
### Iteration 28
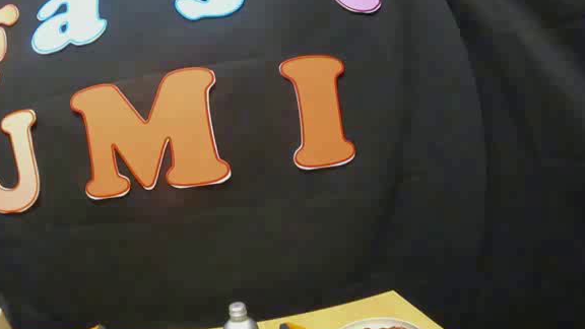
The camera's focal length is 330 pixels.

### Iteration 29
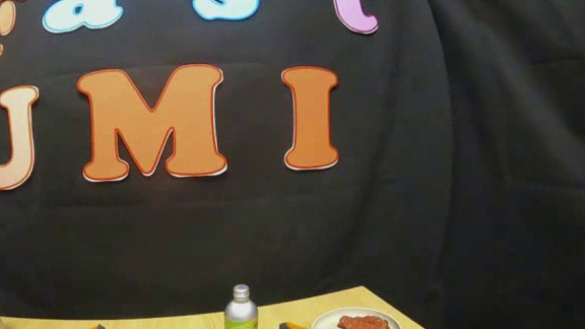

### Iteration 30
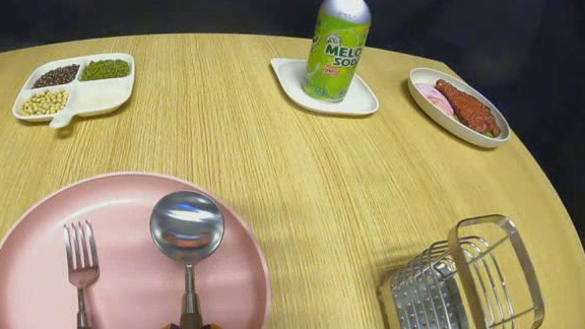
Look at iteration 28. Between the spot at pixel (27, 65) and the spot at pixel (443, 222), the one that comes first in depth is the spot at pixel (27, 65).

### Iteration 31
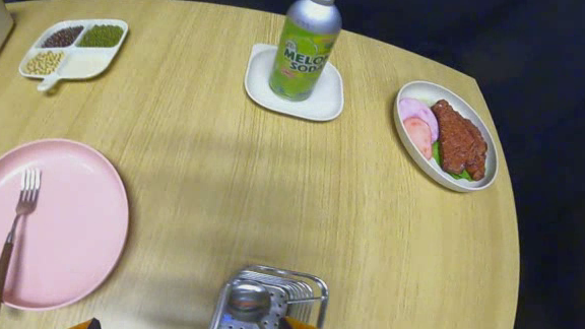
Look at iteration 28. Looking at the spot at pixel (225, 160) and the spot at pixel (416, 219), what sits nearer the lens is the spot at pixel (225, 160).
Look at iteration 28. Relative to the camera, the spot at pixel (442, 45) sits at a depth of eighty-six centimetres.
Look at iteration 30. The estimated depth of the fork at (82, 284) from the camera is seventeen centimetres.
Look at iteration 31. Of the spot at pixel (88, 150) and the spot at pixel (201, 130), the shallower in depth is the spot at pixel (88, 150).
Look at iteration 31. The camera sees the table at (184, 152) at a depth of thirty-five centimetres.
